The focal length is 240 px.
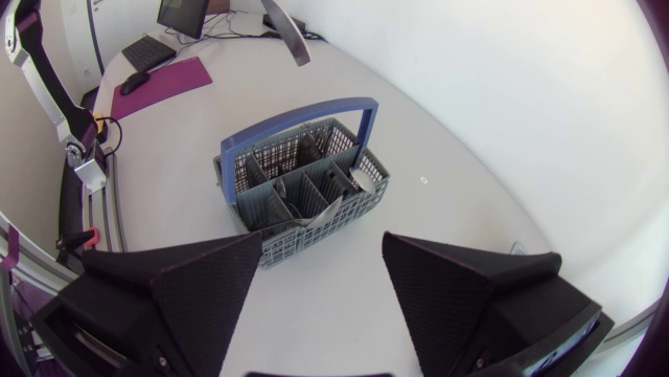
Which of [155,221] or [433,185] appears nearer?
[155,221]

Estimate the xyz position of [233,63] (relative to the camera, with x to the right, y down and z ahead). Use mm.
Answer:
(-317, -392, 716)

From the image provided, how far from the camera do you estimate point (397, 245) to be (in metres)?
0.09

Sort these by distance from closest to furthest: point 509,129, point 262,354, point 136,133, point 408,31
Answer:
point 262,354
point 136,133
point 509,129
point 408,31

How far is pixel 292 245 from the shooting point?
0.31m

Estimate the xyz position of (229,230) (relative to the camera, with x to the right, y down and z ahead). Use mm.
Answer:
(-161, 91, 370)

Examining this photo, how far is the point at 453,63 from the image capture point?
58.3cm

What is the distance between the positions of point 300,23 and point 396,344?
1.20m

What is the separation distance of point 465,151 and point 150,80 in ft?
3.47

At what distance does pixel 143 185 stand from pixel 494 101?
2.931ft

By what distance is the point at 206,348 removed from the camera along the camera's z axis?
5.2 cm

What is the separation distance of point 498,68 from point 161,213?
0.86m

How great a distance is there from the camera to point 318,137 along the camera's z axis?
1.333 ft

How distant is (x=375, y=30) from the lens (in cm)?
75.0

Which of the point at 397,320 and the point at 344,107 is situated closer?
the point at 344,107

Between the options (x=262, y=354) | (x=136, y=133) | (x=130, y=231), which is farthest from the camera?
(x=136, y=133)

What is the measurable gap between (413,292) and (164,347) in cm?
8.1

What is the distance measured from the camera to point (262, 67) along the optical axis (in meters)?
0.72

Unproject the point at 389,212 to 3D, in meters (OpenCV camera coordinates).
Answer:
(0.126, 0.070, 0.451)

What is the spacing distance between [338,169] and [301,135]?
0.09 meters

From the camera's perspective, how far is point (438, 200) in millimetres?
494

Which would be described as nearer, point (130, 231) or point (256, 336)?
point (256, 336)

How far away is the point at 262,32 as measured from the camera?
946 mm
